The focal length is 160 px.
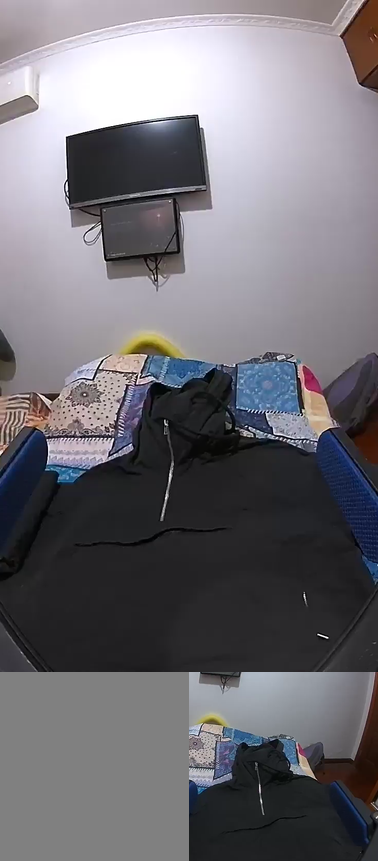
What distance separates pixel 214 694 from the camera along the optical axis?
4.388 feet

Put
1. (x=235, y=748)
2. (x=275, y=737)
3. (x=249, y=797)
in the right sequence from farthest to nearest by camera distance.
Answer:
1. (x=275, y=737)
2. (x=235, y=748)
3. (x=249, y=797)

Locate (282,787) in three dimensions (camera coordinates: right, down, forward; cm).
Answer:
(-0.3, 7.4, 55.0)

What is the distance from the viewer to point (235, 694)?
1.415 meters

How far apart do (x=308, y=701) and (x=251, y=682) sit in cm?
69.9

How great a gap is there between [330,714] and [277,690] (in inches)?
31.01

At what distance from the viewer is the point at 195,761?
0.633m

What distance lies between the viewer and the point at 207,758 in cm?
66.9

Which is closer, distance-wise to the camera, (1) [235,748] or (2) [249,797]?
(2) [249,797]

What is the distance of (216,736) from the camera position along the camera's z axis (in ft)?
2.640

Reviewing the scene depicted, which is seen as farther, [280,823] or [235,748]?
[235,748]

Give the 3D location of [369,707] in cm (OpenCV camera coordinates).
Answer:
(133.1, -80.3, 200.9)

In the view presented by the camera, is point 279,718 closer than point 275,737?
No

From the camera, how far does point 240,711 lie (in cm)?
152.7

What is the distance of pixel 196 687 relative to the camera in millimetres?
1231

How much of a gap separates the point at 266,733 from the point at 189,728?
3.538 feet

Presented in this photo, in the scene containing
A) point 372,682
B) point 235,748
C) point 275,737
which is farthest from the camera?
point 372,682

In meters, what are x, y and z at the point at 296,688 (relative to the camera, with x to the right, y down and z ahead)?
(0.163, -0.857, 1.601)

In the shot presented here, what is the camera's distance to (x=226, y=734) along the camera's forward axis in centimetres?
88.8

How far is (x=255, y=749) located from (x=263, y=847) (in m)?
0.409

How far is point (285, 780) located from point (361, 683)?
2118mm

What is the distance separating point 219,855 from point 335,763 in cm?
226.7

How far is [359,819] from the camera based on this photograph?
0.260 ft
